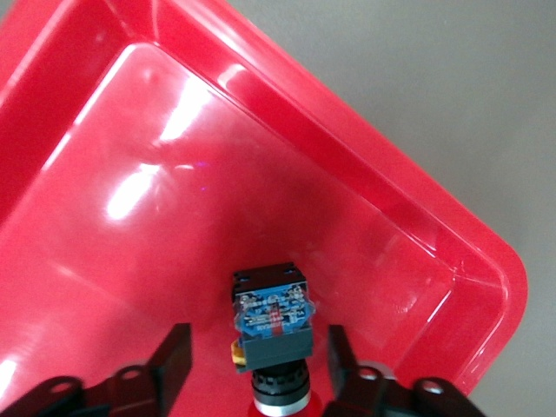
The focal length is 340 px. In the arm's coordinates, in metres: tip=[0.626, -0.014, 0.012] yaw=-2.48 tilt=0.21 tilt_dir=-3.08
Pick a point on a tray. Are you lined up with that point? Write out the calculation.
Tray: pixel (204, 304)
Going straight down, the gripper lands at: (259, 339)
Gap right in the image ≈ -0.027 m
Gap up in the image ≈ 0.013 m
Image right, in the arm's axes = (cos(yaw), sin(yaw)) = (cos(-2.48), sin(-2.48)) = (-0.789, -0.614)
Image up, in the arm's axes = (-sin(yaw), cos(yaw)) = (0.614, -0.789)
Move = gap right × image right + gap up × image up = -0.027 × (-0.789, -0.614) + 0.013 × (0.614, -0.789) = (0.029, 0.006) m
Target = tip + move = (0.626, -0.014) + (0.029, 0.006) = (0.655, -0.008) m
Distance to move = √(0.029² + 0.006²) = 0.030 m
Lined up (within 0.02 m)? 0.030 ≥ 0.02, so no
